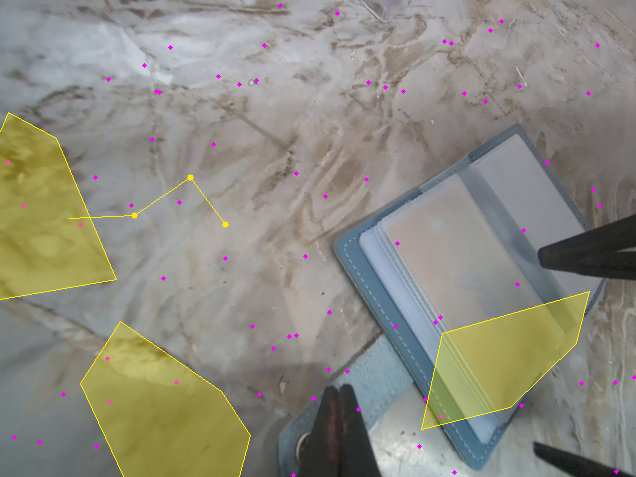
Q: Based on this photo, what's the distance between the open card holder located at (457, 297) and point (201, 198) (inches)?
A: 4.5 inches.
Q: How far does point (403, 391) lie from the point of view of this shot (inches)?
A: 4.1 inches.
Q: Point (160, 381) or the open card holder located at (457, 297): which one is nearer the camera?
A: Point (160, 381).
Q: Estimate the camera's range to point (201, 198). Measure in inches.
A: 4.4 inches.
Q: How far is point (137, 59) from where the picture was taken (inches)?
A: 4.8 inches.
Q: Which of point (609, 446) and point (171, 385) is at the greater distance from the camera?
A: Point (609, 446).
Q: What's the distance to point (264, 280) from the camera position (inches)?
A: 4.2 inches.
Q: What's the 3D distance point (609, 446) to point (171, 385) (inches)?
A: 8.1 inches.
